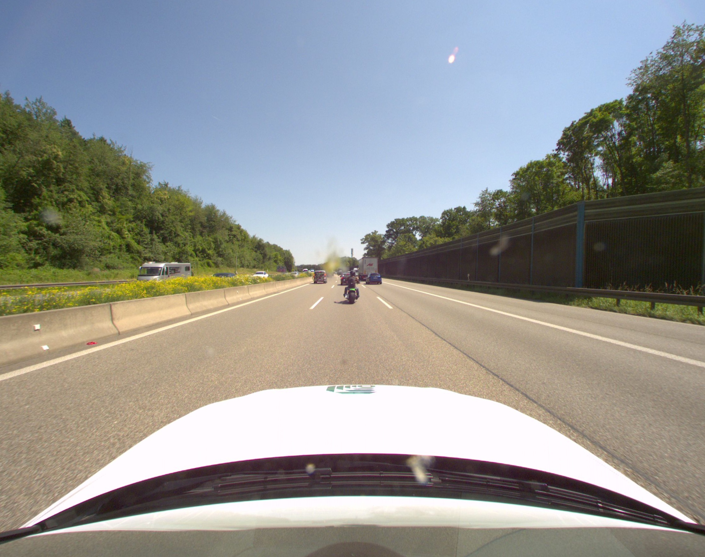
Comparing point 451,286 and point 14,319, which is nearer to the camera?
point 14,319

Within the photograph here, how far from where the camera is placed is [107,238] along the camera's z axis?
42.7 metres

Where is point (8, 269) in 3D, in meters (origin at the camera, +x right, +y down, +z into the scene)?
(-32.10, -0.83, 27.33)

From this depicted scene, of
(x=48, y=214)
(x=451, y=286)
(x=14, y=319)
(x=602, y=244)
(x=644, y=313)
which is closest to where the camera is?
(x=14, y=319)

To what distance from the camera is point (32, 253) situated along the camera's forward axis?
32.8m

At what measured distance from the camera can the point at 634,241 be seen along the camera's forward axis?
13.6 m

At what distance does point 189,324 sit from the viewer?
907 centimetres

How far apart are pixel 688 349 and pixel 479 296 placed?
1254 centimetres

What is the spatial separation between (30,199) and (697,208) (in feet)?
193

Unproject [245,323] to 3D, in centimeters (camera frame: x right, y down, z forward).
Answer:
(-331, 137, 925)

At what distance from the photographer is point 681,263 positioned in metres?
12.7

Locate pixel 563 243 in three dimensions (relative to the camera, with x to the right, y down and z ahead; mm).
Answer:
(11251, -1858, 16188)

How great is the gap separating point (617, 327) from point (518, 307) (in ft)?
14.8

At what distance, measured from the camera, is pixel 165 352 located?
572cm

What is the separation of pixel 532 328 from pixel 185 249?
67.0 metres

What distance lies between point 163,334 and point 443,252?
3293 cm

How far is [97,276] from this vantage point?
3413cm

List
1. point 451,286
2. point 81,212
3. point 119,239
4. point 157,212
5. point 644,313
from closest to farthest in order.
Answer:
point 644,313 → point 451,286 → point 81,212 → point 119,239 → point 157,212

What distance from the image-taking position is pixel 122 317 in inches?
310

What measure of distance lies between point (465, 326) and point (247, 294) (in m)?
13.3

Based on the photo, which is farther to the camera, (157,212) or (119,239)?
(157,212)

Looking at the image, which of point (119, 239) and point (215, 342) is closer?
point (215, 342)

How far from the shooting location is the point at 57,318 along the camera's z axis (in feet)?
20.1
